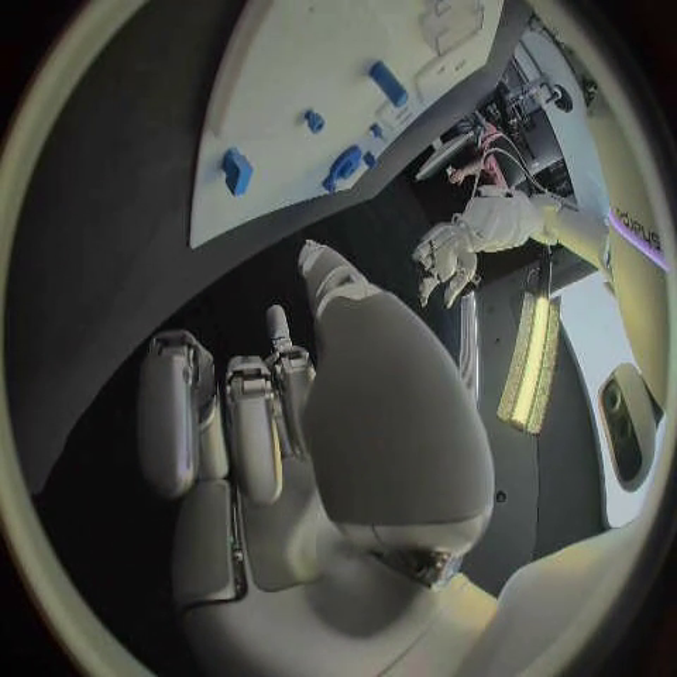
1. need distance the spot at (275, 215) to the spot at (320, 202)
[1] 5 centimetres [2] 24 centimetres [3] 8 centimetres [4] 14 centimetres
[4] 14 centimetres
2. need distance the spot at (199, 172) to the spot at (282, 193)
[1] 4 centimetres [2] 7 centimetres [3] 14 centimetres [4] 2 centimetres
[3] 14 centimetres
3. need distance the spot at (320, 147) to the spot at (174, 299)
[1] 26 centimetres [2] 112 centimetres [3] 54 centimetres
[1] 26 centimetres
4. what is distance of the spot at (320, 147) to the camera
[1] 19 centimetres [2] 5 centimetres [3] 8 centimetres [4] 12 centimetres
[1] 19 centimetres
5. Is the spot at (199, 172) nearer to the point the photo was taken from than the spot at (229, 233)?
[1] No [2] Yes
[2] Yes
